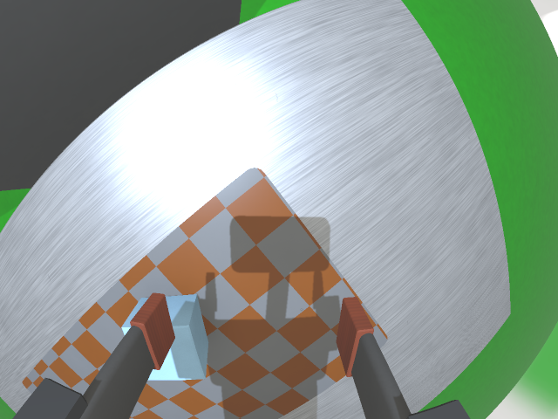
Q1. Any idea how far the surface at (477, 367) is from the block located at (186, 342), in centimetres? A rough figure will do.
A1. 255 cm

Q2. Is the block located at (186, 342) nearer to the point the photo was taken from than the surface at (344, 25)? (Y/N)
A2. Y

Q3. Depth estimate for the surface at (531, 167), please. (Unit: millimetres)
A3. 1257 mm

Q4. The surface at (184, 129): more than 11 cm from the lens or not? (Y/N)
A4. Y

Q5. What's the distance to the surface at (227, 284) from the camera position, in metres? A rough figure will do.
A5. 0.21 m

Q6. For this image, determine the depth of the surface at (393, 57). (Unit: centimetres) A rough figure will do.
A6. 22 cm

